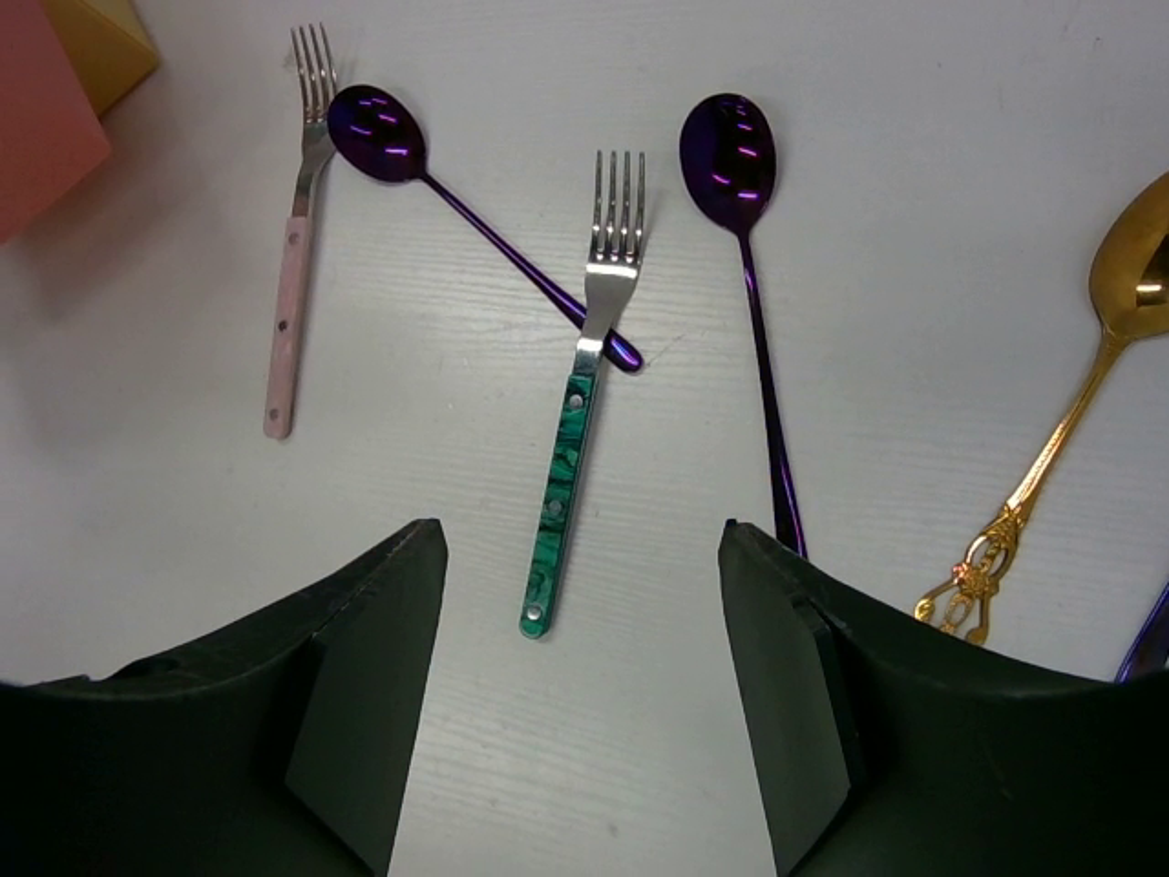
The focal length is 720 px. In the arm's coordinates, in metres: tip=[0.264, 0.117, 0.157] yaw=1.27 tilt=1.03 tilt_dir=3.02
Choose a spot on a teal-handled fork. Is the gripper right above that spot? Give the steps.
Teal-handled fork: at (576, 439)
Where the gripper would land: (694, 537)
Gap right in the image ≈ -0.048 m
Gap up in the image ≈ 0.042 m
Image right, in the arm's axes = (cos(yaw), sin(yaw)) = (cos(1.27), sin(1.27)) = (0.296, 0.955)
Image up, in the arm's axes = (-sin(yaw), cos(yaw)) = (-0.955, 0.296)
Move = gap right × image right + gap up × image up = -0.048 × (0.296, 0.955) + 0.042 × (-0.955, 0.296) = (-0.054, -0.033) m
New position = tip + move = (0.264, 0.117) + (-0.054, -0.033) = (0.210, 0.084) m
Distance to move = √((-0.054)² + (-0.033)²) = 0.063 m
Lined up (within 0.02 m)? 0.063 ≥ 0.02, so no
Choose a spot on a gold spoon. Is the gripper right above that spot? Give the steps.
Gold spoon: at (1127, 289)
Where the gripper would land: (694, 537)
Gap right in the image ≈ 0.157 m
Gap up in the image ≈ 0.084 m
Image right, in the arm's axes = (cos(yaw), sin(yaw)) = (cos(1.27), sin(1.27)) = (0.296, 0.955)
Image up, in the arm's axes = (-sin(yaw), cos(yaw)) = (-0.955, 0.296)
Move = gap right × image right + gap up × image up = 0.157 × (0.296, 0.955) + 0.084 × (-0.955, 0.296) = (-0.034, 0.175) m
New position = tip + move = (0.264, 0.117) + (-0.034, 0.175) = (0.230, 0.292) m
Distance to move = √((-0.034)² + 0.175²) = 0.178 m
Lined up (within 0.02 m)? 0.178 ≥ 0.02, so no
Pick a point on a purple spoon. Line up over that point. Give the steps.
Purple spoon: at (479, 229)
Where the gripper would land: (694, 537)
Gap right in the image ≈ -0.097 m
Gap up in the image ≈ 0.147 m
Image right, in the arm's axes = (cos(yaw), sin(yaw)) = (cos(1.27), sin(1.27)) = (0.296, 0.955)
Image up, in the arm's axes = (-sin(yaw), cos(yaw)) = (-0.955, 0.296)
Move = gap right × image right + gap up × image up = -0.097 × (0.296, 0.955) + 0.147 × (-0.955, 0.296) = (-0.169, -0.049) m
New position = tip + move = (0.264, 0.117) + (-0.169, -0.049) = (0.095, 0.068) m
Distance to move = √((-0.169)² + (-0.049)²) = 0.176 m
Lined up before the move (within 0.02 m)? 0.176 ≥ 0.02, so no
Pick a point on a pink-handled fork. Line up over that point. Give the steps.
Pink-handled fork: at (284, 338)
Where the gripper would land: (694, 537)
Gap right in the image ≈ -0.203 m
Gap up in the image ≈ 0.100 m
Image right, in the arm's axes = (cos(yaw), sin(yaw)) = (cos(1.27), sin(1.27)) = (0.296, 0.955)
Image up, in the arm's axes = (-sin(yaw), cos(yaw)) = (-0.955, 0.296)
Move = gap right × image right + gap up × image up = -0.203 × (0.296, 0.955) + 0.100 × (-0.955, 0.296) = (-0.156, -0.164) m
New position = tip + move = (0.264, 0.117) + (-0.156, -0.164) = (0.108, -0.047) m
Distance to move = √((-0.156)² + (-0.164)²) = 0.226 m
Lined up before the move (within 0.02 m)? 0.226 ≥ 0.02, so no
